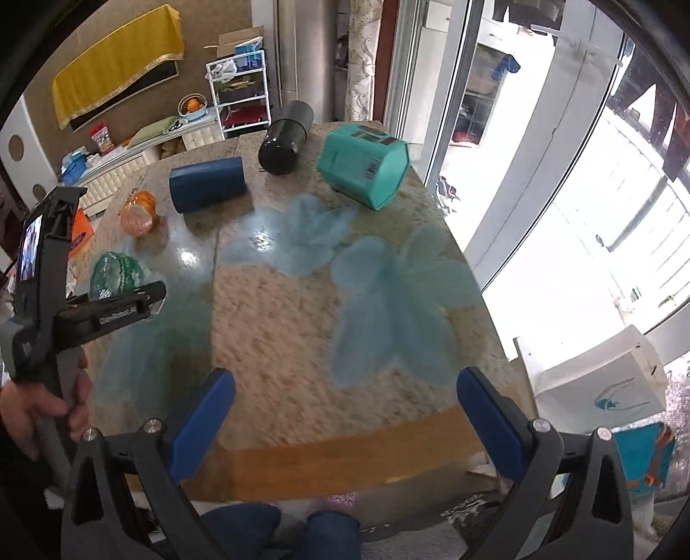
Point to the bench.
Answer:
(328, 318)

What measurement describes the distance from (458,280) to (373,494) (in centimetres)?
84.9

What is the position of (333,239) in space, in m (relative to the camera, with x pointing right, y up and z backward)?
(-0.018, 0.069, -0.334)

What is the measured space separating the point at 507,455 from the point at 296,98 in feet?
5.548

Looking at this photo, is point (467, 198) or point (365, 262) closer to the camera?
point (365, 262)

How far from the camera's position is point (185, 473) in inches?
2.27

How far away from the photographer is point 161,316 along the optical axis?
0.885ft

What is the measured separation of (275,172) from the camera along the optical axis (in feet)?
1.284

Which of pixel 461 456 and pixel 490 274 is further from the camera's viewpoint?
pixel 490 274

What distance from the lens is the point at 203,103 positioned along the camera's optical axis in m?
1.223

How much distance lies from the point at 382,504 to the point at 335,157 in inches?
40.50

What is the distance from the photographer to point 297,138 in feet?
1.227

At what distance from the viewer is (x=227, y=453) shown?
0.667ft

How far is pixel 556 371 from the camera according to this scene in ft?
1.364

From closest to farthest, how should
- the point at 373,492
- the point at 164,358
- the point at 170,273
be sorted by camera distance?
the point at 164,358
the point at 170,273
the point at 373,492

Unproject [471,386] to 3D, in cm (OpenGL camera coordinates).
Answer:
(5.3, -4.0, -9.9)

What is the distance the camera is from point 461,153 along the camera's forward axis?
5.583ft

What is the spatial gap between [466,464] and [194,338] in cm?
102.9
